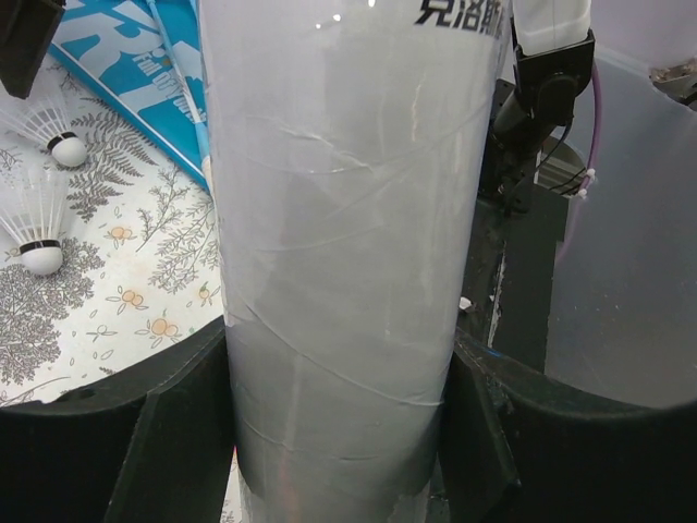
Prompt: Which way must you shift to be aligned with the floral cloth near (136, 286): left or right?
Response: Left.

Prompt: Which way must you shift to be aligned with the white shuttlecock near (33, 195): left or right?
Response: Left.

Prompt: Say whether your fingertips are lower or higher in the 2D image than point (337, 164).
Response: Lower.

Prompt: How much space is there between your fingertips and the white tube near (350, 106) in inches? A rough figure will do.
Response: About 4 inches.

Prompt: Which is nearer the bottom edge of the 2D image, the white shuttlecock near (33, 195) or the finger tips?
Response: The finger tips.

